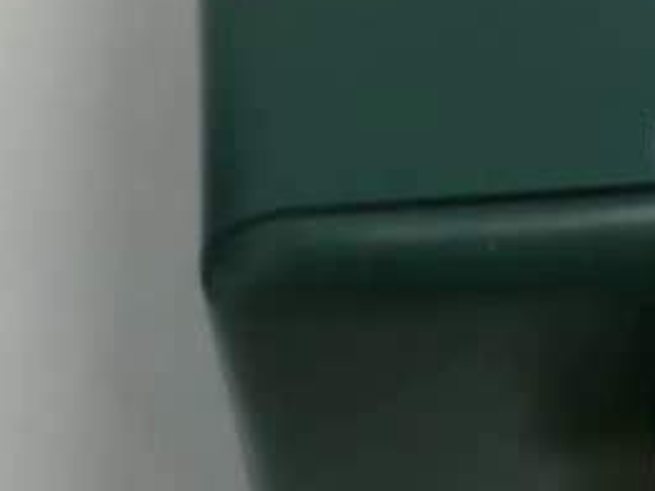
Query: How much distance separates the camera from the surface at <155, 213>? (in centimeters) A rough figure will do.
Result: About 34cm from the camera.
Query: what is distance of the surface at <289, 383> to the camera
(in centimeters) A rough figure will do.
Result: 18cm.
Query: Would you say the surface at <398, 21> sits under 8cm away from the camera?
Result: nope
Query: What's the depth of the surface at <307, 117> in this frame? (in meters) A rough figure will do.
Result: Somewhere near 0.16m.
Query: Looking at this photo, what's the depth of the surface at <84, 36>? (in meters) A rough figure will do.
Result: About 0.37m from the camera.
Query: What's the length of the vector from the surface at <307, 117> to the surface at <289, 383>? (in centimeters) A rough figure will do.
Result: ~3cm
